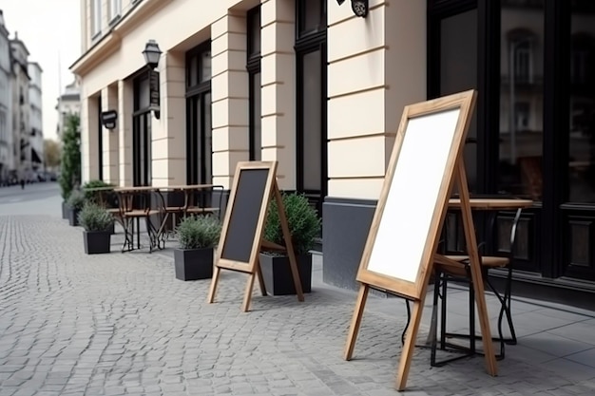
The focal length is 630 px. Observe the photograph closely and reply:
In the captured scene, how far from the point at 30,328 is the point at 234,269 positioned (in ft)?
6.60

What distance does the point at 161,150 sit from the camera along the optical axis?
15508 millimetres

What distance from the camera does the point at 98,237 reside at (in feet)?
36.8

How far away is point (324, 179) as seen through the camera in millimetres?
9875

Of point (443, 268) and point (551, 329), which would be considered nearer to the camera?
point (443, 268)

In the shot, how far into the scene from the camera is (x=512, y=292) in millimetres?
6688

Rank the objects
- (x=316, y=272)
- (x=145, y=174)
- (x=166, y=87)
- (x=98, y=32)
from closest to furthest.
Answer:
(x=316, y=272) → (x=166, y=87) → (x=145, y=174) → (x=98, y=32)

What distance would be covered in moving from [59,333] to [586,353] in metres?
4.33

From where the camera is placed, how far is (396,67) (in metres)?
7.12

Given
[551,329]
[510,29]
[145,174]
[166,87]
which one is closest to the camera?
[551,329]

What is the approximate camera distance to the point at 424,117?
465cm

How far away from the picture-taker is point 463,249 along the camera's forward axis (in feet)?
23.6

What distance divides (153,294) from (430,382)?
13.2ft

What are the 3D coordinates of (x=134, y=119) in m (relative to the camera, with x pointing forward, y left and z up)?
(19.55, 5.02, 2.43)

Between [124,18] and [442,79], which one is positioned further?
[124,18]

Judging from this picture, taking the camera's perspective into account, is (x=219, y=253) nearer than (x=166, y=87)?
Yes

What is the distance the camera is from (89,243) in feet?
36.6

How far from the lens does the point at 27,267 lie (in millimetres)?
9594

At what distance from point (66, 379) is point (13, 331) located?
1609mm

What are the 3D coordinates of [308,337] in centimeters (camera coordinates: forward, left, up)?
(532, -9, -117)

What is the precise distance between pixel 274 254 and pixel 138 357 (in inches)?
98.1

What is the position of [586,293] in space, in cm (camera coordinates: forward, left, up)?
(596, -272, -90)

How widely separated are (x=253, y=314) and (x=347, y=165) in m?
2.35
